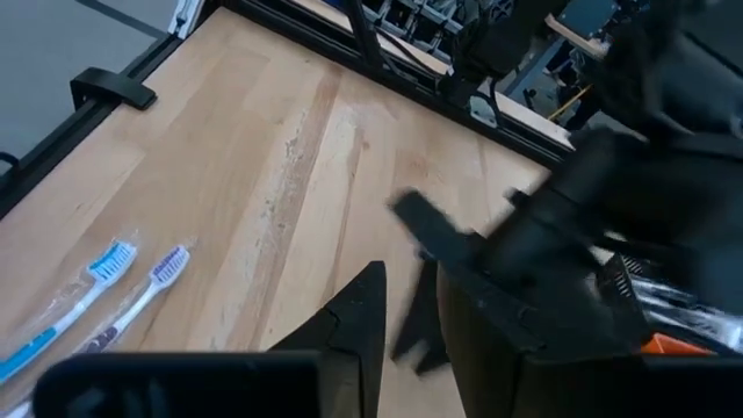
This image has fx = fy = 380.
What three-part shift, in the hand's frame, reaches the blue handle, in inches? Return JSON. Count right and down and forward as positive.
Answer:
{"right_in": -7.8, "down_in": 3.5, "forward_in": 2.8}
how much distance between gripper fingers and the toothbrush near x=107, y=268
(in inches) Return JSON.
Answer:
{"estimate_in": 8.9}
